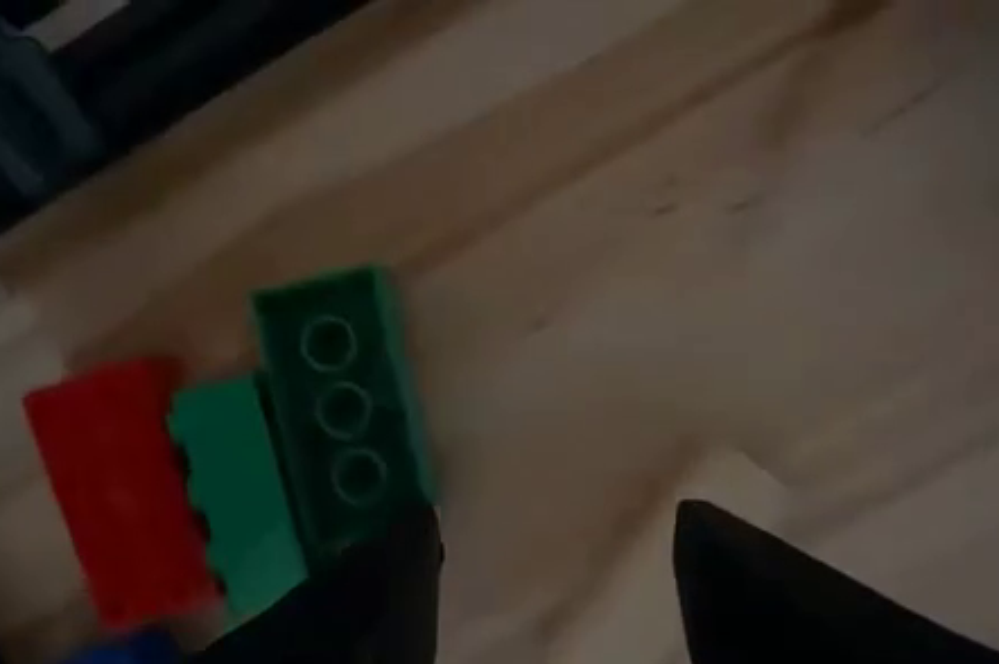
To put the green brick at pixel (215, 421) at the image centre by sliding the object itself, should it move left or right?

right

Pushing the small red block at pixel (96, 416) leftward: does that bring it nearer the image centre?

no

If an object at the centre and the small red block at pixel (96, 416) were listed from right to left, would the small red block at pixel (96, 416) be listed before or after the centre object?

after

